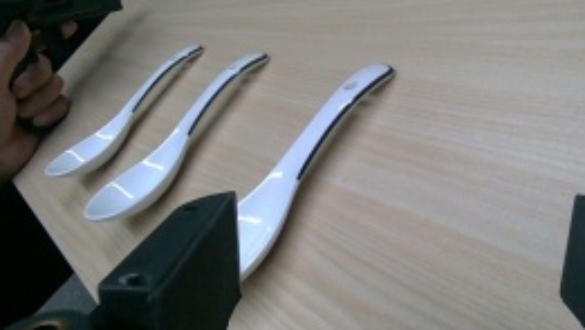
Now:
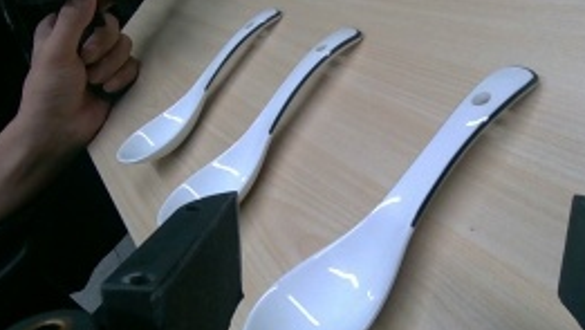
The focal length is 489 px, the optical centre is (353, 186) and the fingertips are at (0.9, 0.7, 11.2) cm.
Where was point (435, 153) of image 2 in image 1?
[314, 130]
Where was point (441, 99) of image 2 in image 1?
[324, 95]
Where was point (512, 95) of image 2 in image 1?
[371, 82]
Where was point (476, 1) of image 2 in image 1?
[353, 24]
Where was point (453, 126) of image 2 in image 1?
[328, 110]
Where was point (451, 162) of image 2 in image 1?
[325, 134]
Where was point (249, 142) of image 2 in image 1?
[172, 143]
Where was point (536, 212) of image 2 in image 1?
[392, 160]
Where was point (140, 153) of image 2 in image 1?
[67, 168]
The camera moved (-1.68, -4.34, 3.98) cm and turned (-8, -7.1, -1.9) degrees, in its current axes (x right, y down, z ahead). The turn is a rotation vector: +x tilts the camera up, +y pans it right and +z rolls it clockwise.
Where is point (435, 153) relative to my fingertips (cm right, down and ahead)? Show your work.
Same point in image 1: (314, 130)
Lens distortion: small
With the camera's turn undone = (314, 130) rotated by (8, 7.1, 1.9) degrees = (378, 59)
Parallax in y = 59 − 153 = -94 px
Pixels from centre = 59 − 186 = -127 px
Depth = (focal length × move down − pixels from centre × move ahead) ÷ parallax = (489 × (-4.34) − (-127) × 3.98) ÷ (-94) = (-2122.26 − (-505.46)) ÷ (-94) = -1616.8 ÷ (-94) = 17.2 cm
Right of the camera = (x − centre x) × depth ÷ focal length = (435 − 353) × 17.2 ÷ 489 = 2.9 cm
Down from the camera = (y − centre y) × depth ÷ focal length = (153 − 186) × 17.2 ÷ 489 = -1.2 cm
From the fingertips = (right, down, depth) − fingertips = (2.9, -1.2, 17.2) − (0.9, 0.7, 11.2) = (2.0, -1.9, 6.0) cm
Between the fingers? no
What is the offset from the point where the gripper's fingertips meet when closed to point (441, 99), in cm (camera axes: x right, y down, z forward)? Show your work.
Same point in image 1: (324, 95)
Lens distortion: small
With the camera's turn undone = (324, 95) rotated by (8, 7.1, 1.9) degrees = (389, 22)
Parallax in y = 22 − 99 = -77 px
Pixels from centre = 22 − 186 = -164 px
Depth = (focal length × move down − pixels from centre × move ahead) ÷ parallax = (489 × (-4.34) − (-164) × 3.98) ÷ (-77) = (-2122.26 − (-652.72)) ÷ (-77) = -1469.54 ÷ (-77) = 19.1 cm
Right of the camera = (x − centre x) × depth ÷ focal length = (441 − 353) × 19.1 ÷ 489 = 3.4 cm
Down from the camera = (y − centre y) × depth ÷ focal length = (99 − 186) × 19.1 ÷ 489 = -3.4 cm
From the fingertips = (right, down, depth) − fingertips = (3.4, -3.4, 19.1) − (0.9, 0.7, 11.2) = (2.5, -4.1, 7.9) cm
Between the fingers? no
